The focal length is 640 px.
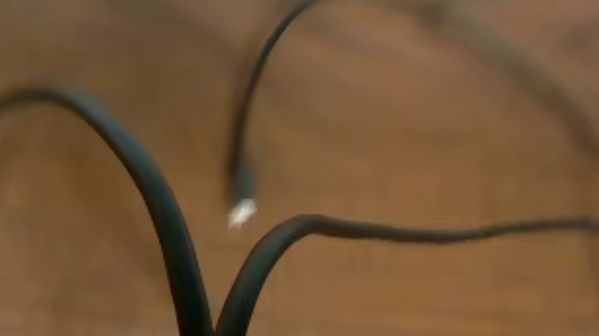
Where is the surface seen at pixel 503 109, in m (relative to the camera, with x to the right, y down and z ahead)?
(0.120, -0.035, 0.400)

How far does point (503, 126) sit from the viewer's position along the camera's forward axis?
0.40 m

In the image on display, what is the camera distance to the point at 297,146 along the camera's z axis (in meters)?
0.34

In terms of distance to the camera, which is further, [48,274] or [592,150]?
[592,150]

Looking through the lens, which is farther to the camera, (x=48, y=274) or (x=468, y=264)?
(x=468, y=264)

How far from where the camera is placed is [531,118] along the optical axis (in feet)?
1.33

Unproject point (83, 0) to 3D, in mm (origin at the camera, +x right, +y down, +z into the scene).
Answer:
(-113, -87, 323)

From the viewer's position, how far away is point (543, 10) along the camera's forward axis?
43.4 cm

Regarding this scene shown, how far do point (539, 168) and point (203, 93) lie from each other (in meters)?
0.20

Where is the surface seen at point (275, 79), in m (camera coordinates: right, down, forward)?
(-0.014, -0.048, 0.351)

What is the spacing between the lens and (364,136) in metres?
0.36

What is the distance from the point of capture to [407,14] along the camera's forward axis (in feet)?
1.29

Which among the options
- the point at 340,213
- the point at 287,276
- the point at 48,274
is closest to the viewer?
the point at 48,274

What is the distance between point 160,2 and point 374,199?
15.6cm

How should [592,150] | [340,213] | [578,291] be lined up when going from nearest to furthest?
1. [340,213]
2. [578,291]
3. [592,150]

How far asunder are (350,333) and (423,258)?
0.195 ft

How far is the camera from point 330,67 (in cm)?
36.5

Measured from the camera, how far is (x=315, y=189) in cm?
34.0

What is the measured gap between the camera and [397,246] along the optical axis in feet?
1.14

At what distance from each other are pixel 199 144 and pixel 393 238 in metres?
0.12

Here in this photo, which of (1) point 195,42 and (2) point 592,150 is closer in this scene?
(1) point 195,42

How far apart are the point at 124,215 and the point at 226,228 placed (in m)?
0.05

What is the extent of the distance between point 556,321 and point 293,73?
0.654 feet
